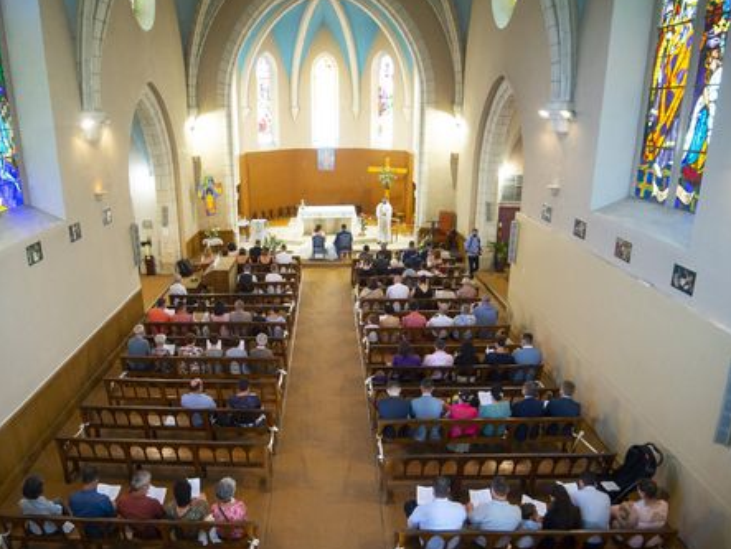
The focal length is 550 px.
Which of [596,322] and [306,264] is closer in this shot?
[596,322]

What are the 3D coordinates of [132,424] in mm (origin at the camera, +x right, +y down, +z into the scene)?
(-3151, 2025, 7196)

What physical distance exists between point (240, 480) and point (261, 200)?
59.1 ft

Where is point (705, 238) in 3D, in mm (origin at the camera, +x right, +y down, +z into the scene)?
(3431, -375, 5978)

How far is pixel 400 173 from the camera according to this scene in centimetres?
2301

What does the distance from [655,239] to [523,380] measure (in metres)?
2.90

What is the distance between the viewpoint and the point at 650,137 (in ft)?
26.2

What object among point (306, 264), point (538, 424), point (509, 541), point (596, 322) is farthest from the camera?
point (306, 264)

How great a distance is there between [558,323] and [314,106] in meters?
17.6

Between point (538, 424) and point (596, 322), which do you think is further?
point (596, 322)

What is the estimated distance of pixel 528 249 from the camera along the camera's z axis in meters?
11.0

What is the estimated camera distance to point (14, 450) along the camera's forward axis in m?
6.61

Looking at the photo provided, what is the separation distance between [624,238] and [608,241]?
1.53ft

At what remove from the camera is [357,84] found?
2347 cm

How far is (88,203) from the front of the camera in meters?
9.12

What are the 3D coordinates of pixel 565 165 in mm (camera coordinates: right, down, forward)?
(3252, -1804, 9442)

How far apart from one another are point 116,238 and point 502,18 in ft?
32.0

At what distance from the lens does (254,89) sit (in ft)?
74.3

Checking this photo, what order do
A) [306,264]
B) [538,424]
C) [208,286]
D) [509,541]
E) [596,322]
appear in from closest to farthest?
[509,541] < [538,424] < [596,322] < [208,286] < [306,264]

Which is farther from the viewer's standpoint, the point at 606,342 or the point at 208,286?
the point at 208,286

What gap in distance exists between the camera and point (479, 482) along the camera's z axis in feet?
22.2

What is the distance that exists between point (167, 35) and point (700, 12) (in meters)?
12.0

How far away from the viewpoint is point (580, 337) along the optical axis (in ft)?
28.7
